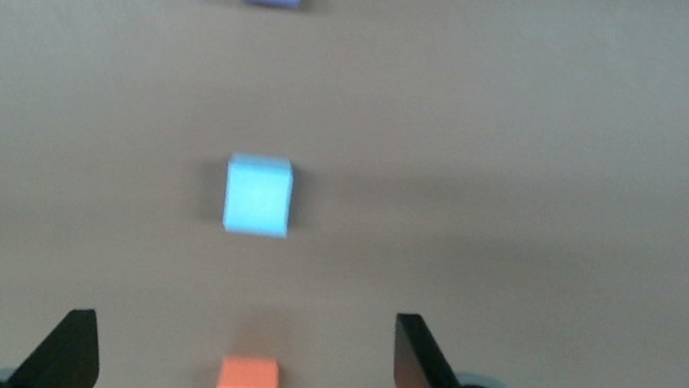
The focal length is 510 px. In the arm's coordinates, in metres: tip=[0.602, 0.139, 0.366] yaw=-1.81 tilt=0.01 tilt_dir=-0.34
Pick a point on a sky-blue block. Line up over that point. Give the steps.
Sky-blue block: at (260, 182)
Where the gripper would land: (271, 157)
Offset right in the image ≈ -0.010 m
Offset up in the image ≈ -0.016 m
Image right, in the arm's axes = (cos(yaw), sin(yaw)) = (cos(-1.81), sin(-1.81)) = (-0.237, -0.972)
Image up, in the arm's axes = (-sin(yaw), cos(yaw)) = (0.972, -0.237)
Move = offset right × image right + offset up × image up = -0.010 × (-0.237, -0.972) + (-0.016) × (0.972, -0.237) = (-0.013, 0.014) m
New position = tip + move = (0.602, 0.139) + (-0.013, 0.014) = (0.589, 0.153) m
Length of the move = √((-0.013)² + 0.014²) = 0.019 m
Lined up before the move (within 0.02 m)? 0.019 < 0.02, so yes
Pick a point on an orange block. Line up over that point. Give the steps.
Orange block: at (248, 383)
Where the gripper would land: (271, 157)
Offset right in the image ≈ -0.026 m
Offset up in the image ≈ -0.236 m
Image right, in the arm's axes = (cos(yaw), sin(yaw)) = (cos(-1.81), sin(-1.81)) = (-0.237, -0.972)
Image up, in the arm's axes = (-sin(yaw), cos(yaw)) = (0.972, -0.237)
Move = offset right × image right + offset up × image up = -0.026 × (-0.237, -0.972) + (-0.236) × (0.972, -0.237) = (-0.223, 0.081) m
New position = tip + move = (0.602, 0.139) + (-0.223, 0.081) = (0.379, 0.220) m
Length of the move = √((-0.223)² + 0.081²) = 0.237 m
Lined up before the move (within 0.02 m)? 0.237 ≥ 0.02, so no
